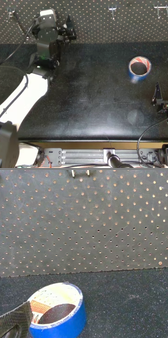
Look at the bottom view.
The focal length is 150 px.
Question: Forward distance along the approach axis, fingertips to the pegboard at pixel (142, 221)? Round it.
Answer: 25 centimeters.

Question: How far forward until the jaws are level with the tape roll at pixel (58, 309)? Round it.
Answer: 12 centimeters.

Question: up or down in the cam view to aim at the tape roll at pixel (58, 309)
Answer: Down.

Question: Do I correct left or right to get aligned with the tape roll at pixel (58, 309)?
Answer: Left.

